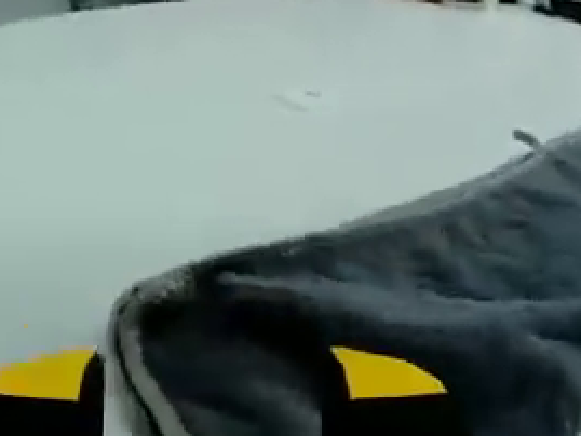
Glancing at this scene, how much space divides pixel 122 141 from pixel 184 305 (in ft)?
0.655

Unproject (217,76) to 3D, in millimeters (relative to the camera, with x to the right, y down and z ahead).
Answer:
(-79, -156, 484)

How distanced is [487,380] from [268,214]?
0.532 feet

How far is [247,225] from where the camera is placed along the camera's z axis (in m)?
0.267

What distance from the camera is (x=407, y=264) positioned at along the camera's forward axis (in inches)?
8.84

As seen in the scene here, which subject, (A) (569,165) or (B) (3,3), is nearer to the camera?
(A) (569,165)

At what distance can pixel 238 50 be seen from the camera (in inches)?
22.60

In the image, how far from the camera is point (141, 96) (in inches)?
16.47

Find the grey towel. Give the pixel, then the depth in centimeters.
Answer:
(441, 307), 19.9 centimeters

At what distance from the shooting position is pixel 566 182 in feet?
1.066

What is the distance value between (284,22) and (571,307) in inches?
27.34

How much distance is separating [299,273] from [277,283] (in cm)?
1.5

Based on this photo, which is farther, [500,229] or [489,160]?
[489,160]

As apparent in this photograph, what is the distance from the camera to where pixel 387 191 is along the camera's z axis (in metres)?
0.314

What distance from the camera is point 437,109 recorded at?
0.464 meters

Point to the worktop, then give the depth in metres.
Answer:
(156, 134), 0.349 metres

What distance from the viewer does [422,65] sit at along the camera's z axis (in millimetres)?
603

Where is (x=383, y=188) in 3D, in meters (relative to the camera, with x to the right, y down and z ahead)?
(0.065, -0.019, 0.318)

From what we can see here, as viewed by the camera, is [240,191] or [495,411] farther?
[240,191]
